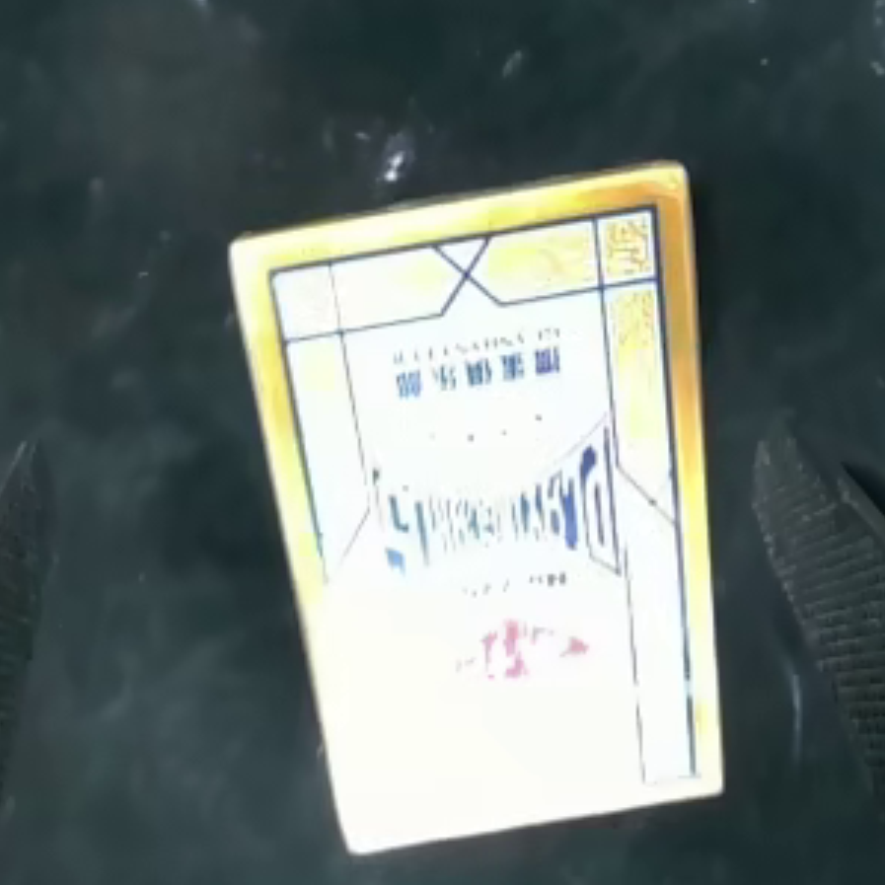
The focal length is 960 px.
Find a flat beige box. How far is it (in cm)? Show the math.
Location: (501, 498)
Endpoints: (454, 200), (559, 822)
Size in the image = sqrt((559 - 454)**2 + (822 - 200)**2) = 631 px
True size ~ 9.7 cm
Depth = focal length * true size / size in the image = 960 * 9.7 / 631 = 14.8 cm
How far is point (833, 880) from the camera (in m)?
0.175
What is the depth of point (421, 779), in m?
0.151
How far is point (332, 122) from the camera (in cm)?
14.1
